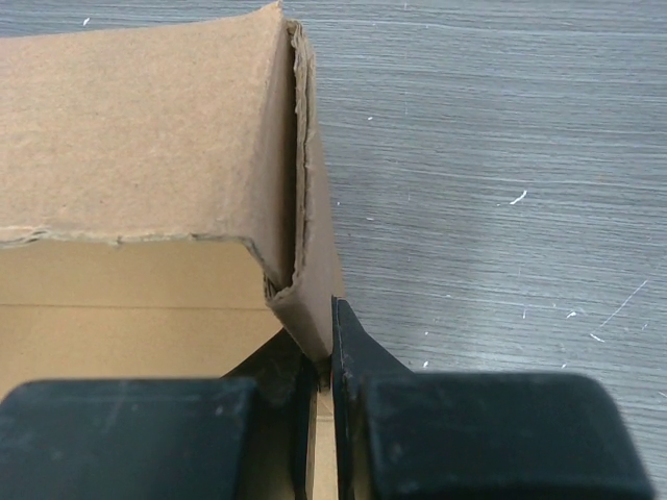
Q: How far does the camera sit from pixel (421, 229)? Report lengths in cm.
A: Estimated at 24.5 cm.
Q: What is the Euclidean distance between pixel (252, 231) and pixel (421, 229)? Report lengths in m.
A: My estimate is 0.193 m.
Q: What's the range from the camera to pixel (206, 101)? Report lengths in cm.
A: It's roughly 7.7 cm from the lens.
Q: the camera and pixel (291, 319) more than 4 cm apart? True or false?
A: True
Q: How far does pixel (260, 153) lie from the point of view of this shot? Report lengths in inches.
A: Around 2.8 in.
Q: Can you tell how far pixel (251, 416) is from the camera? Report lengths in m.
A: Approximately 0.042 m.
